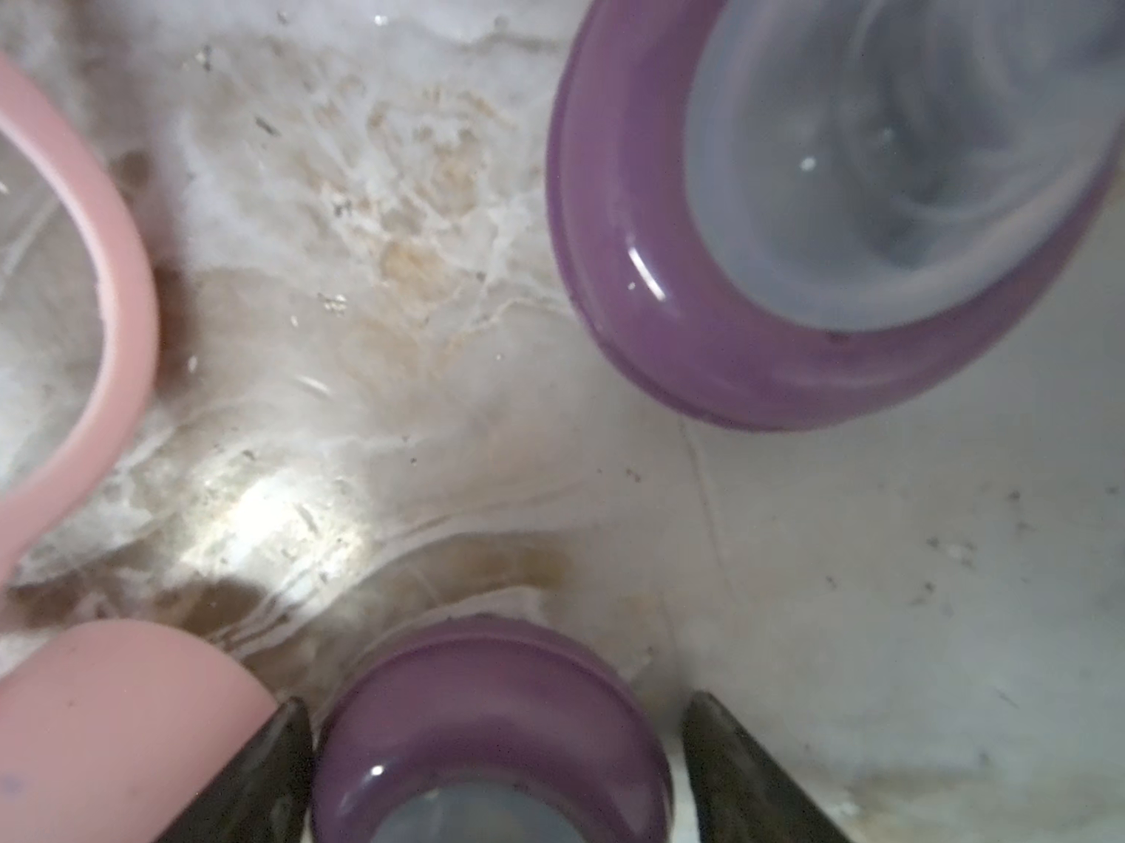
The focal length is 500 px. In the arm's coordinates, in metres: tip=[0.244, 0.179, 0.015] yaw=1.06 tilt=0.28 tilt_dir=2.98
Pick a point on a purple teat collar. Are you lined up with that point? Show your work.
Purple teat collar: at (494, 678)
Where the gripper would land: (504, 723)
Offset right in the image ≈ 0.000 m
Offset up in the image ≈ 0.018 m
Image right, in the arm's axes = (cos(yaw), sin(yaw)) = (cos(1.06), sin(1.06)) = (0.489, 0.872)
Image up, in the arm's axes = (-sin(yaw), cos(yaw)) = (-0.872, 0.489)
Move = offset right * image right + offset up * image up = 0.000 * (0.489, 0.872) + 0.018 * (-0.872, 0.489) = (-0.016, 0.009) m
New position = tip + move = (0.244, 0.179) + (-0.016, 0.009) = (0.228, 0.188) m
Distance to move = sqrt((-0.016)^2 + 0.009^2) = 0.018 m
Lined up (within 0.02 m)? 0.018 < 0.02, so yes
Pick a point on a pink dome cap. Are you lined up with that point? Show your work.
Pink dome cap: at (57, 751)
Where the gripper would land: (504, 723)
Offset right in the image ≈ -0.066 m
Offset up in the image ≈ 0.010 m (measured parallel to the ground, though from here the point appears below the landing spot)
Image right, in the arm's axes = (cos(yaw), sin(yaw)) = (cos(1.06), sin(1.06)) = (0.489, 0.872)
Image up, in the arm's axes = (-sin(yaw), cos(yaw)) = (-0.872, 0.489)
Move = offset right * image right + offset up * image up = -0.066 * (0.489, 0.872) + 0.010 * (-0.872, 0.489) = (-0.041, -0.053) m
New position = tip + move = (0.244, 0.179) + (-0.041, -0.053) = (0.203, 0.126) m
Distance to move = sqrt((-0.041)^2 + (-0.053)^2) = 0.067 m
Lined up (within 0.02 m)? 0.067 >= 0.02, so no
